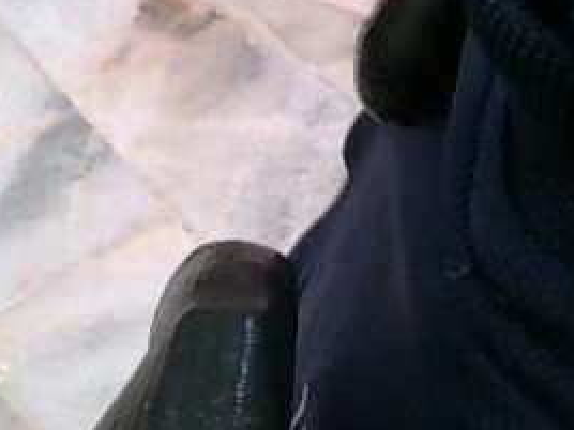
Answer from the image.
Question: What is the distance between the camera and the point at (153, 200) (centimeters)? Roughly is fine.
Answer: 104

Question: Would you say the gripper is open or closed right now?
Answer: It looks open.

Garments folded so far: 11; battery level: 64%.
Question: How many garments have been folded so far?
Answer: So far, 11 garments have been folded.

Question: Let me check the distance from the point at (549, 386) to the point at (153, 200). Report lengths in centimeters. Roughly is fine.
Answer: 99

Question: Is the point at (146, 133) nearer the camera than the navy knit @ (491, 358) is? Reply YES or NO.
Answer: NO

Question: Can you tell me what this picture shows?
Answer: It shows a close-up of two dark, rounded gripper fingertips next to dark navy fabric on a pale, marble-look floor.

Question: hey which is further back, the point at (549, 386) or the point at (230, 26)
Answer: point at (230, 26)

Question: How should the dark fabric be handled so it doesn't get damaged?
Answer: Grip a fold of it gently and lift slowly so it doesn't snag or stretch.

